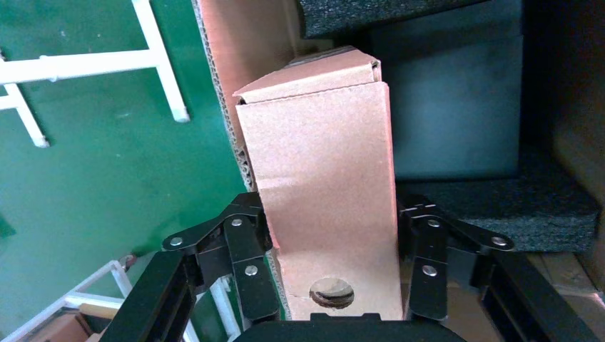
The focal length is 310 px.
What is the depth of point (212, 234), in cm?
12.3
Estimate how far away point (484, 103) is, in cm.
36.5
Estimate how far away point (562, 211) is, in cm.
31.2
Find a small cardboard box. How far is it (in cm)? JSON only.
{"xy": [314, 115], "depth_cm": 11.2}
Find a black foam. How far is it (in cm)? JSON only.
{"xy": [534, 206], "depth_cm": 33.2}
